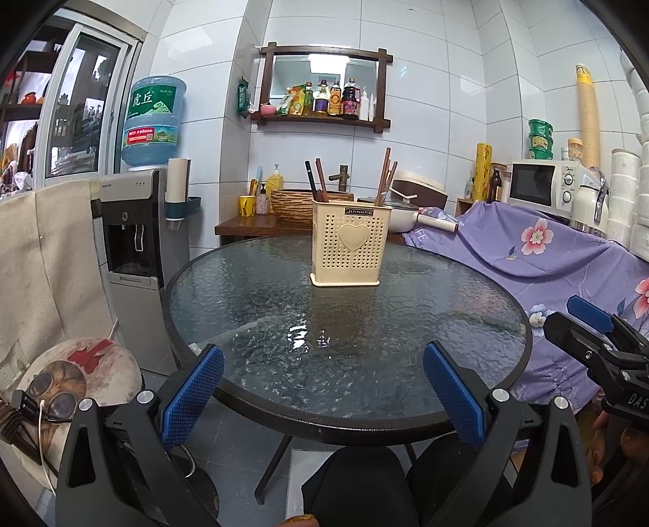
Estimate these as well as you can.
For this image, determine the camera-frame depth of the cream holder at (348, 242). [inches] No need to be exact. 18 inches
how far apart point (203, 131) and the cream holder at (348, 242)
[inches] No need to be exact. 36 inches
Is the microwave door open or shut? Shut
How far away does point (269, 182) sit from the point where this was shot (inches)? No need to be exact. 50 inches
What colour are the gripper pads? The gripper pads are blue.
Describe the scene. A round glass-topped table stands in a white-tiled kitchen, with a basket holding utensils on it. Behind it are a water dispenser, a wall shelf of bottles, a microwave and a counter draped with floral cloth. Black gripper arms with textured pads reach in from the bottom and right.
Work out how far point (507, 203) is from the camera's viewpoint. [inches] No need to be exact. 39 inches
